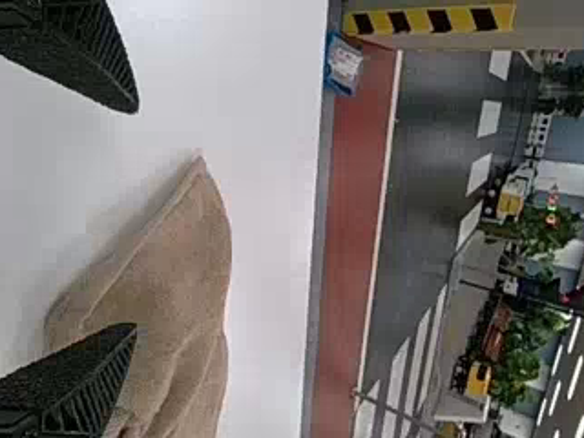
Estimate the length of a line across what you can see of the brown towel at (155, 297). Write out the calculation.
Actual size ≈ 13.1 cm
Endpoints: (63, 294), (224, 300)
Apparent size = √((224 - 63)² + (300 - 294)²) = 161 px
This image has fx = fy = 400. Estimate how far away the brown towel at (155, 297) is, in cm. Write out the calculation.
Depth = focal length · actual size / apparent size = 400 · 13.1 / 161 = 32.5 cm
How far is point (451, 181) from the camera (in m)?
5.08
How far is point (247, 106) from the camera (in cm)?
39.5
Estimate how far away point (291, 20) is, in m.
0.42
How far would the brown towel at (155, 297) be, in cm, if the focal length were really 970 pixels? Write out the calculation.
Depth = focal length · actual size / apparent size = 970 · 13.1 / 161 = 78.9 cm
